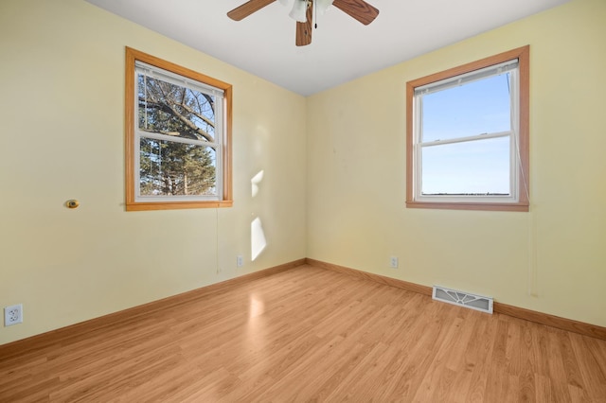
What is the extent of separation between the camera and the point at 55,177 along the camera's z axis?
184 centimetres

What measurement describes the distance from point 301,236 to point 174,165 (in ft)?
6.79

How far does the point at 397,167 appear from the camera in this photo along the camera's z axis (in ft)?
9.50

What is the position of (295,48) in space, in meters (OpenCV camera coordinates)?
(-0.07, -1.61, 2.58)

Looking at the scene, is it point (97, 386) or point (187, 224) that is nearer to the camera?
point (97, 386)

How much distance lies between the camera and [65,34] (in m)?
1.87

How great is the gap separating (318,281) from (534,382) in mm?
2041

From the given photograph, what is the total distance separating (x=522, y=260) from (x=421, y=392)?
159cm

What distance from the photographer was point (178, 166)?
259cm

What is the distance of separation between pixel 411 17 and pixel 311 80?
146cm

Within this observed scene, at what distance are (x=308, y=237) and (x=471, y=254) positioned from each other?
2171 millimetres

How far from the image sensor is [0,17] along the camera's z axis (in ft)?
5.36

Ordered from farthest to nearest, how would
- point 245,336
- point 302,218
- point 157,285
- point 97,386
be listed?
point 302,218, point 157,285, point 245,336, point 97,386

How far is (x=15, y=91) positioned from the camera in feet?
5.54

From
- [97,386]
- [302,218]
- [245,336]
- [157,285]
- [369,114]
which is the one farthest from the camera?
[302,218]

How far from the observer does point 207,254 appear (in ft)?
8.93

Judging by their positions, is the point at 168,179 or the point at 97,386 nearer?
the point at 97,386

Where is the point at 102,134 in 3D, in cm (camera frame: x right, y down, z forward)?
(-166, -55, 204)

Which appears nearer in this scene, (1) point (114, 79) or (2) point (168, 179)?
(1) point (114, 79)

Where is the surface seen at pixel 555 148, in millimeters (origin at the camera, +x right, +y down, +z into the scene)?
(2073, -440, 2016)

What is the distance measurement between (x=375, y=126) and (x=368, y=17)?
57.6 inches

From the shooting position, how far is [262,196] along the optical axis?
10.8ft

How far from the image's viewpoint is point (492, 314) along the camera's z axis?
2.24 meters
